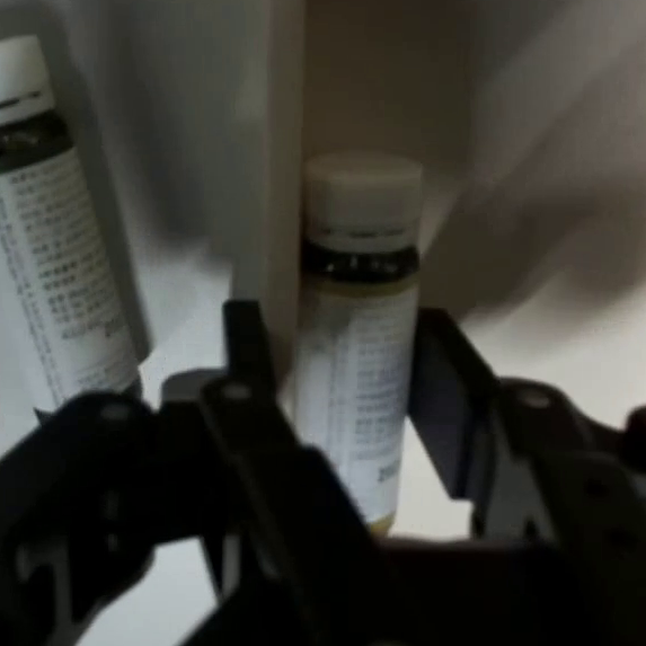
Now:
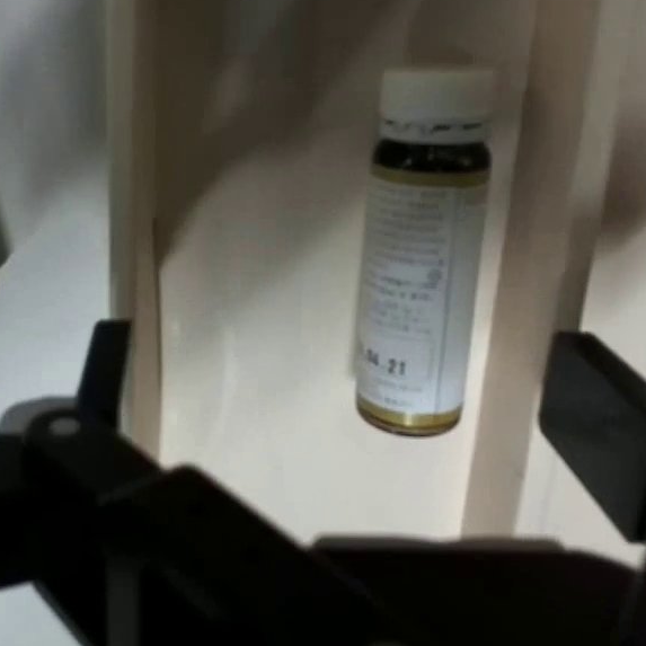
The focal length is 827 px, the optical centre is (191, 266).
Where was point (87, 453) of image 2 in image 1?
on the gripper
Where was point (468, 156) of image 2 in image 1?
moved
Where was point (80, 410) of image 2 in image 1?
on the gripper
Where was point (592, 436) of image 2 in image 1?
on the gripper
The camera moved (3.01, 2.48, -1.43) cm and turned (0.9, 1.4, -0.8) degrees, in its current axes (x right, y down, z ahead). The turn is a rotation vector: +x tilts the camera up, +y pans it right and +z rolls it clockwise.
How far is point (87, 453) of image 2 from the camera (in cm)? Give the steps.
Same point in image 1: it moves with the camera, so can't triangulate
Estimated depth: about 11.0 cm
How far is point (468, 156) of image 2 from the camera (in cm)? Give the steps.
Same point in image 1: it moved, so can't triangulate
Estimated depth: about 15.8 cm
